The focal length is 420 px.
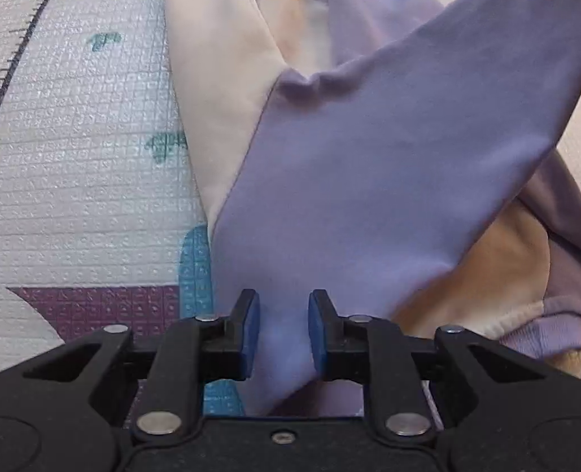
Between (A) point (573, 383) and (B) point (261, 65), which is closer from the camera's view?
(A) point (573, 383)

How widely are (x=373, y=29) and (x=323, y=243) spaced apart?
0.598 feet

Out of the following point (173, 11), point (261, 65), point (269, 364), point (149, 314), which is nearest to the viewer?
point (269, 364)

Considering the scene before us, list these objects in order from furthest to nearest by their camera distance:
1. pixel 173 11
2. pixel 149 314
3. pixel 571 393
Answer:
pixel 173 11 → pixel 149 314 → pixel 571 393

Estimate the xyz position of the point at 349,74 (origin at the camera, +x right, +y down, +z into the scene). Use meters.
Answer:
(0.031, -0.085, 0.209)

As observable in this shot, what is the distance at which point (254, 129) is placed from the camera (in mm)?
212

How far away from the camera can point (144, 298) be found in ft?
0.585

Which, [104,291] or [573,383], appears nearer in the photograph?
[573,383]

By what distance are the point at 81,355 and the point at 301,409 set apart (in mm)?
95

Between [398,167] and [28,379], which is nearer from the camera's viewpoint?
[28,379]

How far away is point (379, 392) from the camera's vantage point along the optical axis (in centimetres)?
7.2

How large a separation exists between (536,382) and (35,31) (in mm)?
353

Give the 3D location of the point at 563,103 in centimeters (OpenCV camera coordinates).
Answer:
(12.0, -5.5, 14.9)

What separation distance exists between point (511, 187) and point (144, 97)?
0.207 meters

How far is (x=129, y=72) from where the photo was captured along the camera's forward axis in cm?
24.3

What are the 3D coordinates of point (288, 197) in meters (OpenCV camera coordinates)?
(-0.001, -0.018, 0.191)

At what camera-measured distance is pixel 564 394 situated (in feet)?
0.201

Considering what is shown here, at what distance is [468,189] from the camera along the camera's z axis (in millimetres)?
171

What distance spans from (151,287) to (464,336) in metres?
0.137

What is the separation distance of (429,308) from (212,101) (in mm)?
157

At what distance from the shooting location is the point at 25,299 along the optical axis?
16.5 centimetres

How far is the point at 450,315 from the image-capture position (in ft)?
0.602

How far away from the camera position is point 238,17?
0.252m
